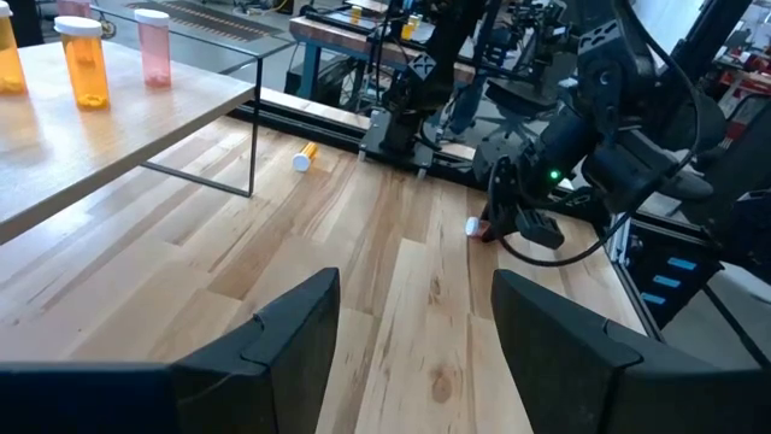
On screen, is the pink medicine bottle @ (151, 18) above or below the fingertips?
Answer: Above.
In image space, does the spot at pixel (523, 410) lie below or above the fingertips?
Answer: Below.
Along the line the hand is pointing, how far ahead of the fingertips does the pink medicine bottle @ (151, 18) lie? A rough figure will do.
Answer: 28 centimeters.
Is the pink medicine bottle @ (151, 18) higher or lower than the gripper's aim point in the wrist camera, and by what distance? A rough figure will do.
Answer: 11 centimeters up.
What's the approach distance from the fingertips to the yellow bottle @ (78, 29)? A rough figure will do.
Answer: 21 centimeters.
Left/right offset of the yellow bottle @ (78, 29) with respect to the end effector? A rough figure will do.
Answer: 23 centimeters to the left.
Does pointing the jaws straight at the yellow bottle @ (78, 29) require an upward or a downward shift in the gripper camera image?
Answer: Up.
